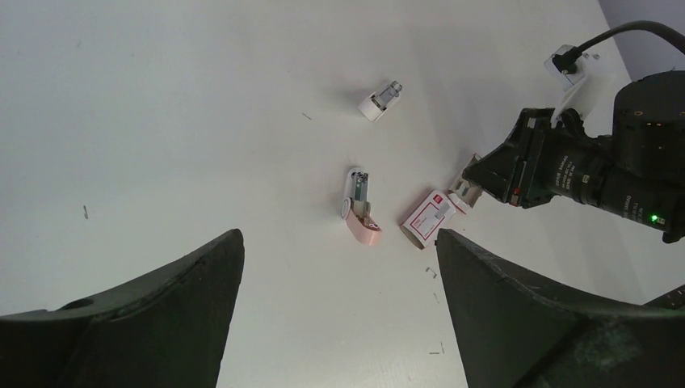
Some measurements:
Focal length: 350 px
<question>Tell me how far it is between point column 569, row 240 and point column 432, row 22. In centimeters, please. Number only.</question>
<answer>37.5</answer>
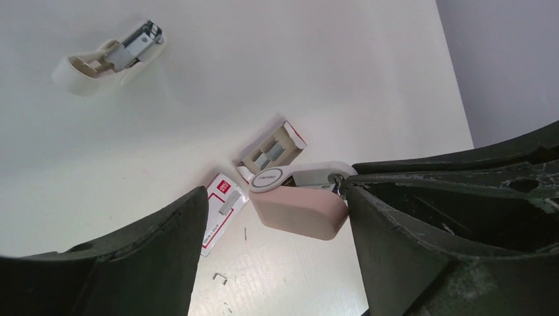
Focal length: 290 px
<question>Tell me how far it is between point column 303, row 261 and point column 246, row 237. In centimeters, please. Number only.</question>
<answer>7.7</answer>
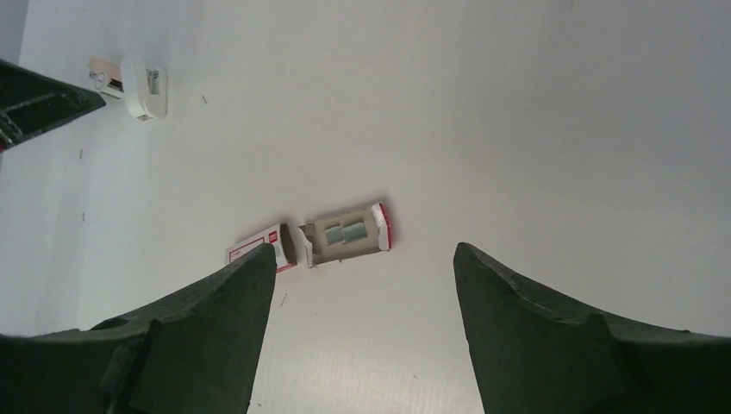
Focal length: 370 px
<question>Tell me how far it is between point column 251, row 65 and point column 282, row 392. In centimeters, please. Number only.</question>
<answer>30.8</answer>
